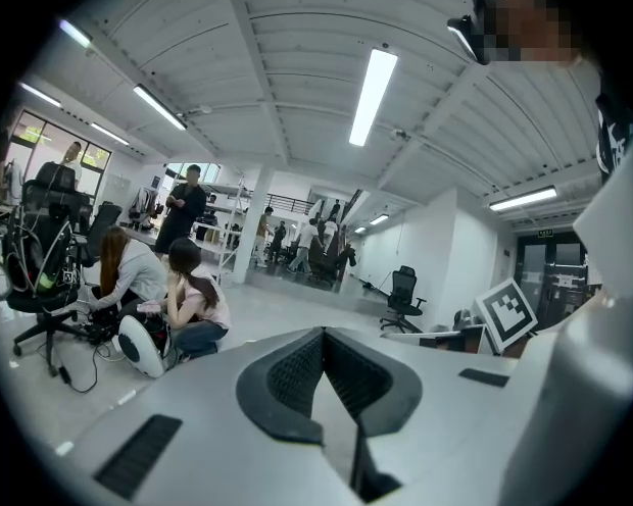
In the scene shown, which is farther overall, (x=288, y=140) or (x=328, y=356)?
(x=288, y=140)

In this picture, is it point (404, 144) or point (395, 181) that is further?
point (395, 181)

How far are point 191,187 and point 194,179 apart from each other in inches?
4.49

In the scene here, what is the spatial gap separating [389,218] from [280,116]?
13.328 feet

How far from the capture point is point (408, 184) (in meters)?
2.640

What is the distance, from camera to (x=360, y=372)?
66 millimetres

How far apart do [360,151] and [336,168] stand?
75.4cm

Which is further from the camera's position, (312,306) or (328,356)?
(312,306)

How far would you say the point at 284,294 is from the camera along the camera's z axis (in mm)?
2989

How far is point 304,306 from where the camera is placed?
103.52 inches

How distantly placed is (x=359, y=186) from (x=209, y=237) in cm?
358.7

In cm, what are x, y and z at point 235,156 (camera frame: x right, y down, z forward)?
(-189.1, -224.9, 301.5)

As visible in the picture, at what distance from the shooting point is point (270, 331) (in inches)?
62.19

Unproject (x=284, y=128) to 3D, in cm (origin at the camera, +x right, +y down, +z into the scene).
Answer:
(-54.0, -207.5, 212.1)

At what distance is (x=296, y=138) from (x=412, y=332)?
3.989 meters

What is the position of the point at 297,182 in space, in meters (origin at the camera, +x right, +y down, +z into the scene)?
(-0.654, -2.446, 5.006)

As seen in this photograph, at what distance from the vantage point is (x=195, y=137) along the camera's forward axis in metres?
2.220

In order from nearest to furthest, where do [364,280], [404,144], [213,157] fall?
[404,144] → [213,157] → [364,280]

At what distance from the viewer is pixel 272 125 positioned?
187.0 cm

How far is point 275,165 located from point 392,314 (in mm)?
3967

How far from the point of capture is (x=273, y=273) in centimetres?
333.9

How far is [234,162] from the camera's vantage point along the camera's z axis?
3.047m

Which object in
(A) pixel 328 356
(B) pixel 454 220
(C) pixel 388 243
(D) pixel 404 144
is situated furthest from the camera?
(C) pixel 388 243
